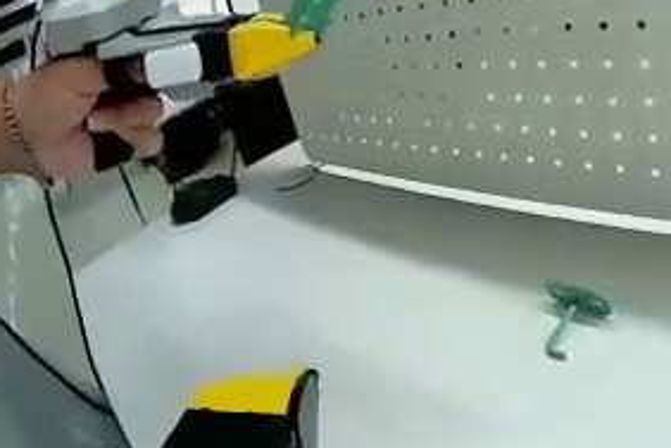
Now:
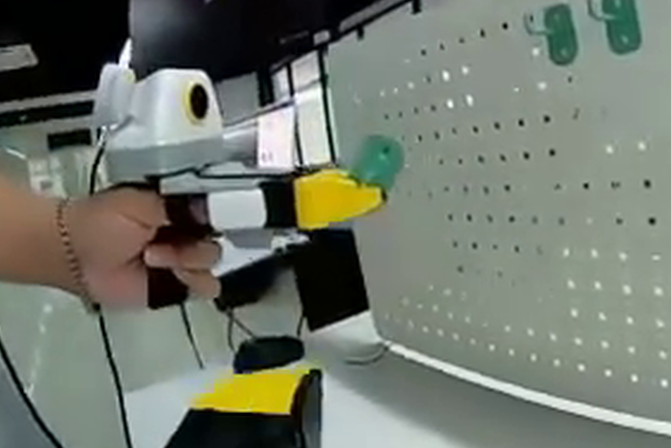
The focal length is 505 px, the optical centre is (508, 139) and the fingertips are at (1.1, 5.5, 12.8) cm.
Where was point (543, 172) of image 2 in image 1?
out of view
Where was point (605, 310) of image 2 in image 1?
[527, 122]
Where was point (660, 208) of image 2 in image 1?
[575, 10]
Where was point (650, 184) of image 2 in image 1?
out of view
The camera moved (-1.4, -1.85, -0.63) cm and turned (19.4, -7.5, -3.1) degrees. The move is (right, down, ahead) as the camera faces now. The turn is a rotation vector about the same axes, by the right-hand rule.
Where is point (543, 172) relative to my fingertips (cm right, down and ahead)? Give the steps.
In image 1: out of view, so can't triangulate
Estimated depth: about 39.0 cm
Right of the camera = (x - centre x) * depth / focal length = (543 - 508) * 39.0 / 505 = 2.7 cm
Down from the camera = (y - centre y) * depth / focal length = (172 - 139) * 39.0 / 505 = 2.5 cm
Offset = (right, down, depth) - fingertips = (2.7, 2.5, 39.0) - (1.1, 5.5, 12.8) = (1.6, -3.0, 26.2) cm
Between the fingers? no
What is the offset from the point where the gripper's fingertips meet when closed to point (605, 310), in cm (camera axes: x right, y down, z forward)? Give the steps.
In image 1: (527, 122)
Lens distortion: too large to triangulate
Estimated depth: about 36.8 cm
Right of the camera: about 7.4 cm
Down from the camera: about 13.2 cm
Offset = (right, down, depth) - fingertips = (7.4, 13.2, 36.8) - (1.1, 5.5, 12.8) = (6.3, 7.7, 24.0) cm
Between the fingers? no
